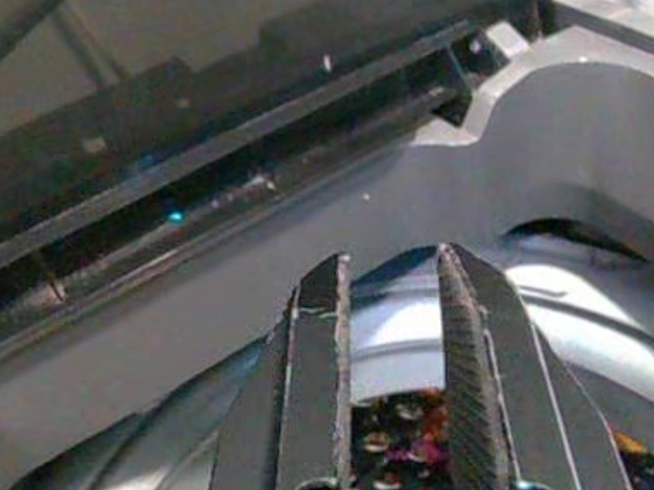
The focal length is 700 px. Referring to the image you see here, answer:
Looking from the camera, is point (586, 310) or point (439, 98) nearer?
point (439, 98)

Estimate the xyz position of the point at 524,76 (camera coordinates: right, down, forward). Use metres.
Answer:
(0.089, -0.077, 0.317)

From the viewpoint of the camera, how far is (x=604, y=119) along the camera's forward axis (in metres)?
0.324

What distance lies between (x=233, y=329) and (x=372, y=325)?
10.5 centimetres

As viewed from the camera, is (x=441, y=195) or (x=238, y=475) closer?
(x=238, y=475)

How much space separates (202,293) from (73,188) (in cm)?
7.0

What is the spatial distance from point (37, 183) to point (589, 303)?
296 millimetres

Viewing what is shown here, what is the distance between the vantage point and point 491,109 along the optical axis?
0.316m

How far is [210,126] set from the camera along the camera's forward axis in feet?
0.983

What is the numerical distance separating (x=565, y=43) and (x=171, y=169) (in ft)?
0.621

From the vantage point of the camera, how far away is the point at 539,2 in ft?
1.125

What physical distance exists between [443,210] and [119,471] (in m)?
0.222

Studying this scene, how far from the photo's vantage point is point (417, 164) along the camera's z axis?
328 mm

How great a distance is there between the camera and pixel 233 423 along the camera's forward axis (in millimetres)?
77

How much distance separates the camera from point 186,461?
399 mm

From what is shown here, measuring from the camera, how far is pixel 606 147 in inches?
13.03

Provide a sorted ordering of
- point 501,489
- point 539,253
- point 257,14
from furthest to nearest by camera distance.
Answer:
1. point 539,253
2. point 257,14
3. point 501,489

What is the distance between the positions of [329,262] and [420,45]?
0.236 metres

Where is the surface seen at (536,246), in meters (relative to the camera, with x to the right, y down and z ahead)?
(0.118, 0.001, 0.401)

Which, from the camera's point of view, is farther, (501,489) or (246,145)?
(246,145)

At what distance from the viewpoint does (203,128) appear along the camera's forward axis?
299mm

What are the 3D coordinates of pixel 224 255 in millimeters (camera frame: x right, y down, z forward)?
(-44, 4, 302)

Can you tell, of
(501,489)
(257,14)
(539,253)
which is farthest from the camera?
(539,253)
